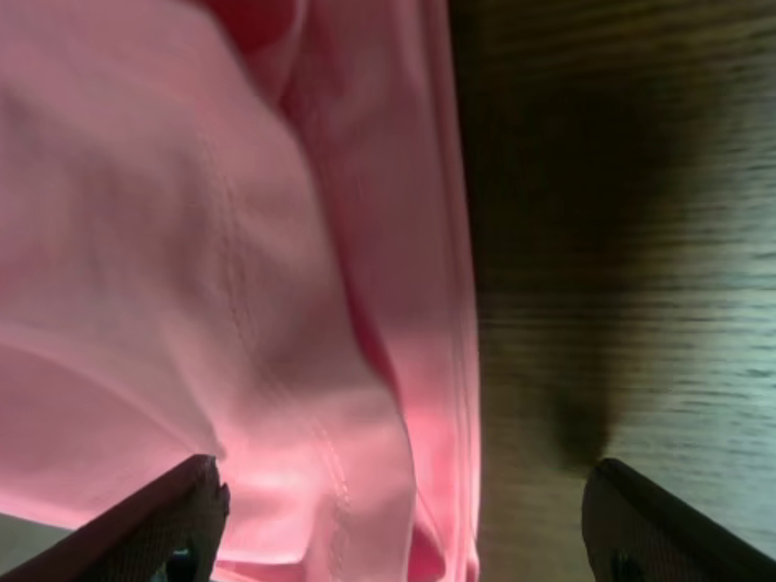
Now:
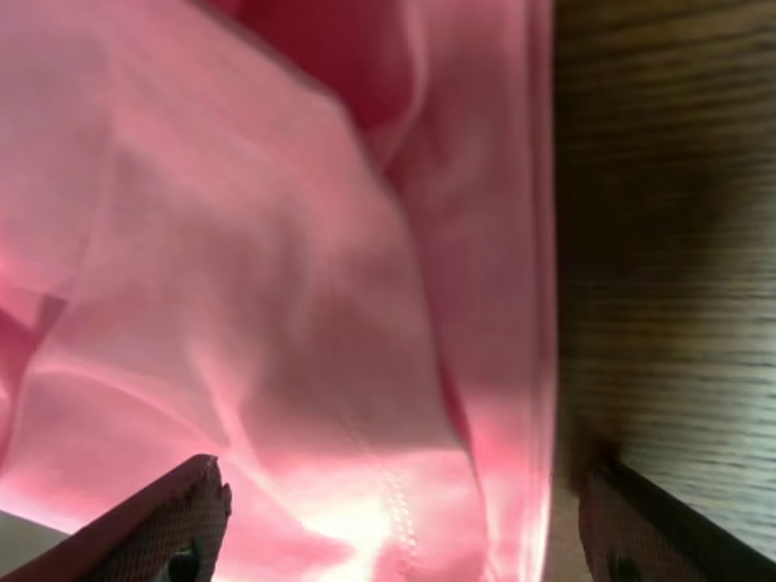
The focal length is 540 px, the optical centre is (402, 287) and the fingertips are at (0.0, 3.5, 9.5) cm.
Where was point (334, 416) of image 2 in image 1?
[252, 364]
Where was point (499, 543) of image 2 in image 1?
[432, 484]
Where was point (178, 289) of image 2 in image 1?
[82, 242]
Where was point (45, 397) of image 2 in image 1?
out of view
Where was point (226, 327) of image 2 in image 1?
[134, 279]
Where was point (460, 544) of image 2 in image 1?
[389, 486]
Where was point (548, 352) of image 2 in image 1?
[464, 285]
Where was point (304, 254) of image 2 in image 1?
[206, 193]
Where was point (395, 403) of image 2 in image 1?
[309, 342]
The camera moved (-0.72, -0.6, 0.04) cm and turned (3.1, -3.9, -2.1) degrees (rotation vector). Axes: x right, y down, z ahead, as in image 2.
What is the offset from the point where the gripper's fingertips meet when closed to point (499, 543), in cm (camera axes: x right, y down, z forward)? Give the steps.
In image 1: (432, 484)
Lens distortion: small
Without the rotation = (432, 484) rotated by (-3.1, 3.9, 2.1) degrees = (462, 521)
Shift in x = 462 − 499 = -37 px
Pixels from centre = 462 − 402 = 60 px
Depth = (focal length × move right − pixels from centre × move ahead) ÷ shift = (540 × (-0.72) − 60 × 0.04) ÷ (-37) = (-388.8 − 2.4) ÷ (-37) = -391.2 ÷ (-37) = 10.6 cm
Right of the camera = (x − centre x) × depth ÷ focal length = (499 − 402) × 10.6 ÷ 540 = 1.9 cm
Down from the camera = (y − centre y) × depth ÷ focal length = (543 − 287) × 10.6 ÷ 540 = 5.0 cm
Offset = (right, down, depth) − fingertips = (1.9, 5.0, 10.6) − (0.0, 3.5, 9.5) = (1.9, 1.5, 1.1) cm
Between the fingers? no
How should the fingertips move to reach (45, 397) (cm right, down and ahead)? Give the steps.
In image 1: out of view, so can't triangulate
Depth by eye ≈ 12.5 cm
Right of the camera = (x − centre x) × depth ÷ focal length = (45 − 402) × 12.5 ÷ 540 = -8.3 cm
Down from the camera = (y − centre y) × depth ÷ focal length = (397 − 287) × 12.5 ÷ 540 = 2.5 cm
Offset = (right, down, depth) − fingertips = (-8.3, 2.5, 12.5) − (0.0, 3.5, 9.5) = (-8.3, -1.0, 3.0) cm
Between the fingers? no
